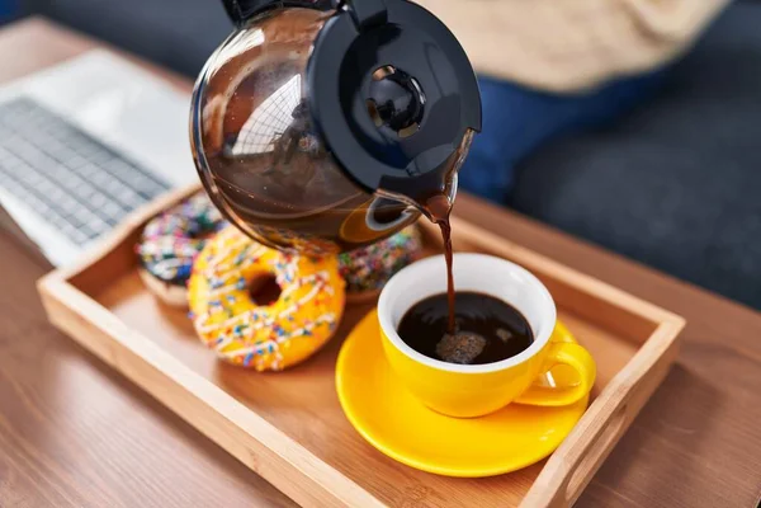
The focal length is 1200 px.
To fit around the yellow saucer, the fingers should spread twelve centimetres.
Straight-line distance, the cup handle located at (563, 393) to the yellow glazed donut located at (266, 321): seventeen centimetres.
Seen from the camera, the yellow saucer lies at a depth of sixty-three centimetres.
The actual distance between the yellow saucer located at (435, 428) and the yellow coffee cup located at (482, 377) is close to five centimetres.
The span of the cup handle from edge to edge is three centimetres.
